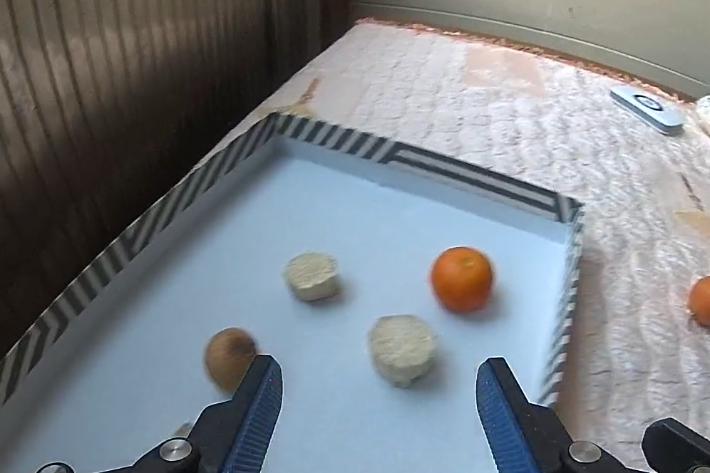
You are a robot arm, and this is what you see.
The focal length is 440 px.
In reality, the pale rough chunk seen at (x=400, y=342) is 2.9 centimeters wide.
Looking through the camera, the pale rough chunk seen at (x=400, y=342) is about 19.3 centimeters away.
The orange seen at (x=463, y=271) is roughly 3.2 centimeters across.
